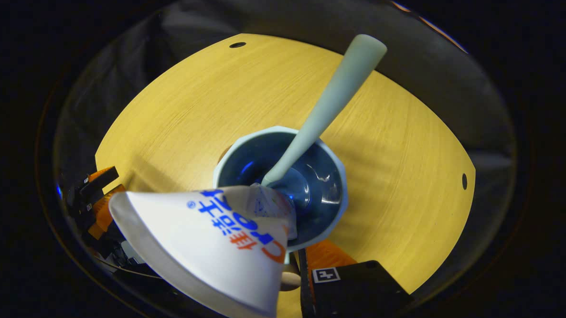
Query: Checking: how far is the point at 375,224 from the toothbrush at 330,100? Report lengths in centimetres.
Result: Approximately 22.0 centimetres.
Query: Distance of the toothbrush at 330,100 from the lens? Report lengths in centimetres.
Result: Approximately 5.3 centimetres.
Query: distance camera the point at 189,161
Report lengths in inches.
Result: Approximately 8.5 inches.
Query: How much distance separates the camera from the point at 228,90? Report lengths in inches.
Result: Approximately 10.4 inches.
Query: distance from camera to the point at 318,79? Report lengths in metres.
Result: Approximately 0.278 metres.
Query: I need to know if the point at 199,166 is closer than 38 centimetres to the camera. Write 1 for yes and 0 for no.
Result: 1
